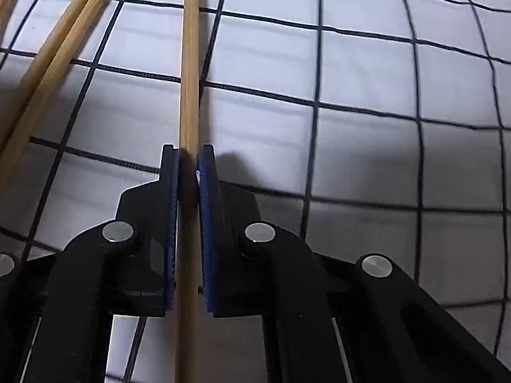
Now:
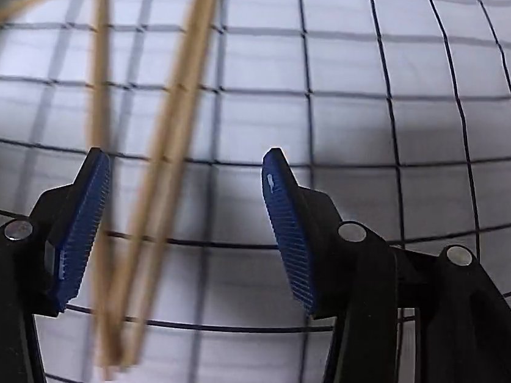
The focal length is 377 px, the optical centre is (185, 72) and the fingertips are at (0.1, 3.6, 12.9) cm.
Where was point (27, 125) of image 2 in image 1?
out of view
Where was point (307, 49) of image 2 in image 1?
[217, 31]
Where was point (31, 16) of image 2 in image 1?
out of view
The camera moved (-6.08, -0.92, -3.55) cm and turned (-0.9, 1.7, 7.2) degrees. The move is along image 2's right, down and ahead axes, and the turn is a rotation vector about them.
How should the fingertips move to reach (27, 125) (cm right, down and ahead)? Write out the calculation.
Same point in image 1: out of view, so can't triangulate
Estimated depth ≈ 19.3 cm
Right of the camera ≈ -8.7 cm
Down from the camera ≈ 2.9 cm
Offset = (right, down, depth) − fingertips = (-8.7, 2.9, 19.3) − (0.1, 3.6, 12.9) = (-8.8, -0.7, 6.4) cm
Between the fingers? no
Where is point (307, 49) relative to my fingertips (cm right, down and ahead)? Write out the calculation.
Same point in image 1: (217, 31)
Lens distortion: small
Corrected for the turn = (217, 31) rotated by (0.9, -1.7, -7.2) degrees = (200, 22)
Disparity in x = 200 − 307 = -107 px
Pixels from centre = 200 − 185 = 15 px
Depth = (focal length × move right − pixels from centre × move ahead) ÷ disparity = (377 × (-6.08) − 15 × (-3.55)) ÷ (-107) = (-2292.16 − (-53.25)) ÷ (-107) = -2238.91 ÷ (-107) = 20.9 cm
Right of the camera ≈ 7.0 cm
Down from the camera ≈ -1.3 cm
Offset = (right, down, depth) − fingertips = (7.0, -1.3, 20.9) − (0.1, 3.6, 12.9) = (6.9, -4.9, 8.0) cm
Between the fingers? no
